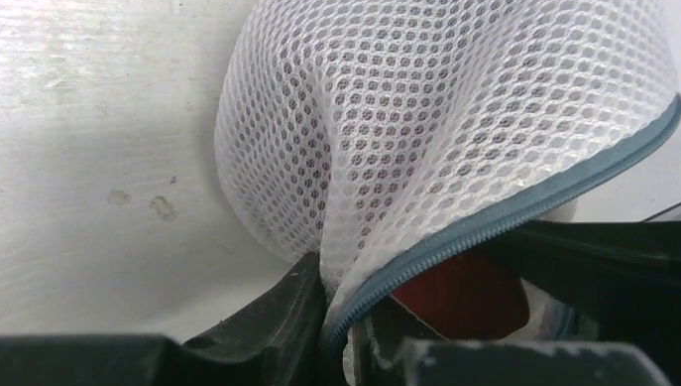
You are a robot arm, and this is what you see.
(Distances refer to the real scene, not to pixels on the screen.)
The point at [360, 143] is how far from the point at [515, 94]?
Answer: approximately 1.6 in
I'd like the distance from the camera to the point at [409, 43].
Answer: approximately 4.6 in
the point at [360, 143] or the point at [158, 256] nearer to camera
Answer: the point at [360, 143]
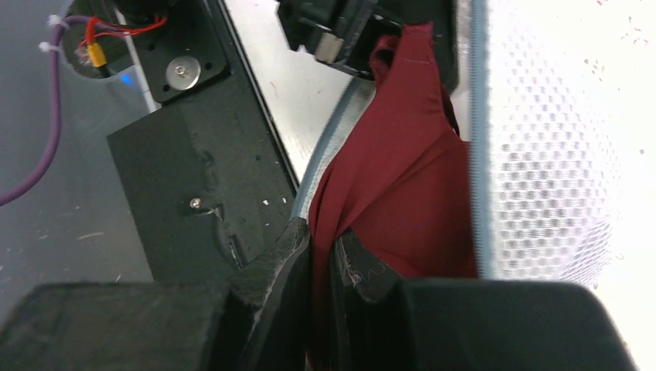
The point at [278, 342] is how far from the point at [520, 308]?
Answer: approximately 1.9 in
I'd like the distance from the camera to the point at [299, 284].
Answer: approximately 3.8 in
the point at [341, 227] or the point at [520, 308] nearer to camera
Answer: the point at [520, 308]
